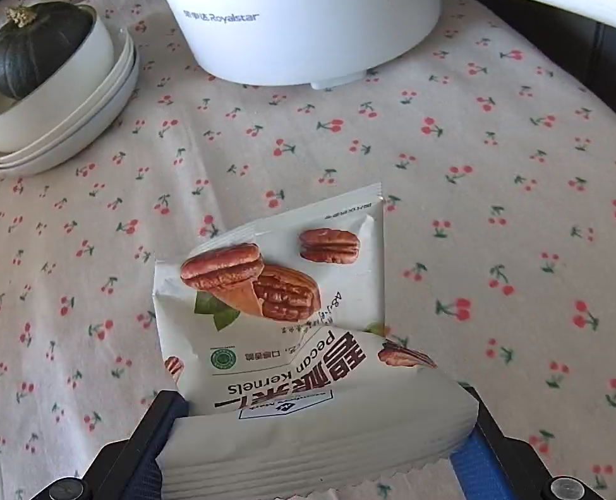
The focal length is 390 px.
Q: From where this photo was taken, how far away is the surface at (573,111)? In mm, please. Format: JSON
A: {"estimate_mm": 269}
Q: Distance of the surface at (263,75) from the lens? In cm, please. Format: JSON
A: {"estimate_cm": 31.6}
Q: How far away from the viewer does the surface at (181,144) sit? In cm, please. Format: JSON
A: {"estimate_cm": 32.2}
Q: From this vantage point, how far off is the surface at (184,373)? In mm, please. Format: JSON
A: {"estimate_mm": 120}
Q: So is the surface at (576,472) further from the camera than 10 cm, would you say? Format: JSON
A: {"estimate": true}
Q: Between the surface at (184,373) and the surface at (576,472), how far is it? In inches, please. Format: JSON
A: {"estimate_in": 6.6}
